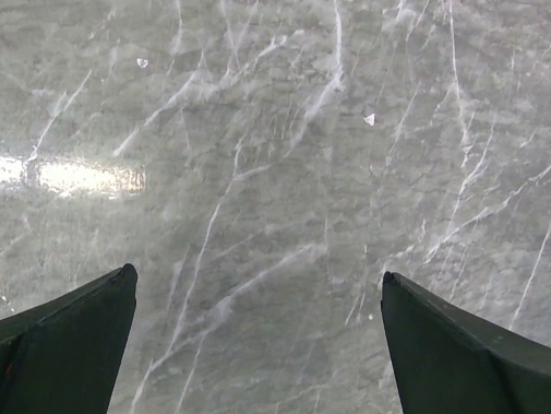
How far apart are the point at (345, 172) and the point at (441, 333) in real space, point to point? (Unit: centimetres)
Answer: approximately 25.1cm
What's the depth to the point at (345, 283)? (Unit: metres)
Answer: approximately 0.337m
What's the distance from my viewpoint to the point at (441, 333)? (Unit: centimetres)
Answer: approximately 9.5cm
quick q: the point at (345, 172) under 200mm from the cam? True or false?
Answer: false
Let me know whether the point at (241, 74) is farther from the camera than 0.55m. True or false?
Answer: false
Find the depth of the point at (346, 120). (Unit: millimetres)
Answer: approximately 340mm
